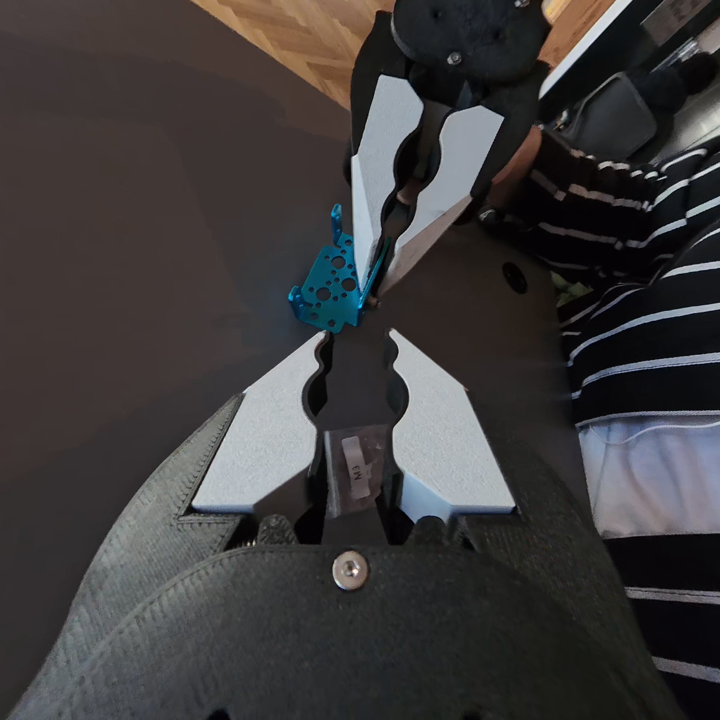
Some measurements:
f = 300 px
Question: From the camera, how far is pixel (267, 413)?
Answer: 3.4 inches.

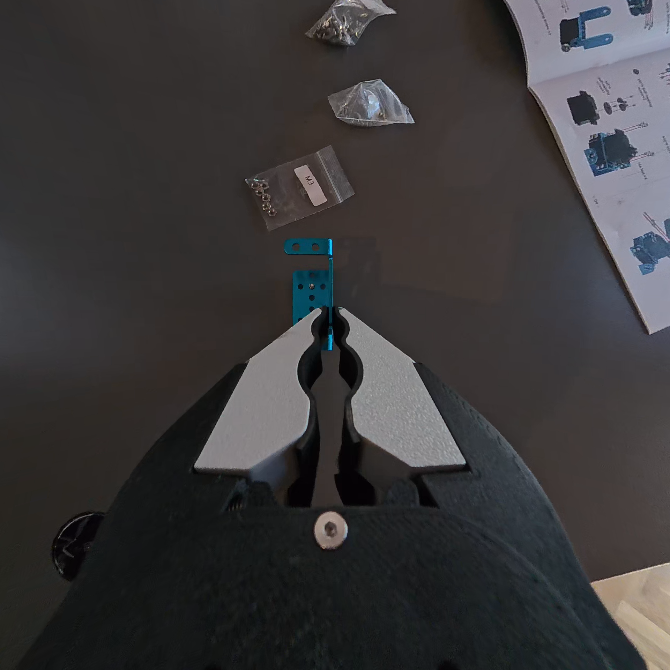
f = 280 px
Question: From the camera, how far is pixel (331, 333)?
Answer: 5.6 inches.

